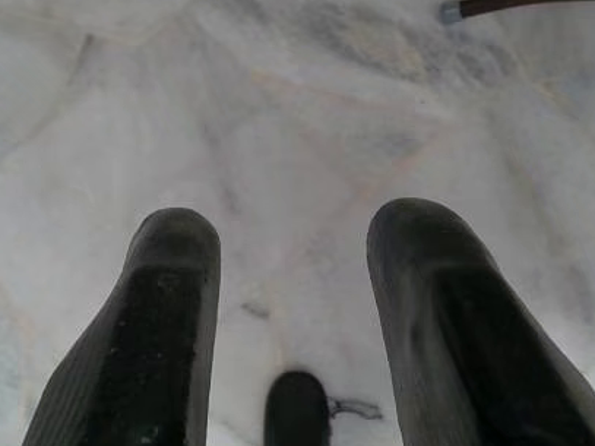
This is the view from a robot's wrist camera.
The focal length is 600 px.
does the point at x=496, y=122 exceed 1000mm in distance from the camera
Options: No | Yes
No
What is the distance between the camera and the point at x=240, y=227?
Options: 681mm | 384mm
681mm
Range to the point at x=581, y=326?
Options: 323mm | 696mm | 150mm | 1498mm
696mm
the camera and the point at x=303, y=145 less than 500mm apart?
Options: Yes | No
No
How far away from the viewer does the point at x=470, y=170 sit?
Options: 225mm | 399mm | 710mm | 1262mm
710mm
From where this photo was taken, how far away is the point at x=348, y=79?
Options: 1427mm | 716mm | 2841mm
716mm
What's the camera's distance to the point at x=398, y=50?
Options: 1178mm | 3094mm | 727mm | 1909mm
727mm
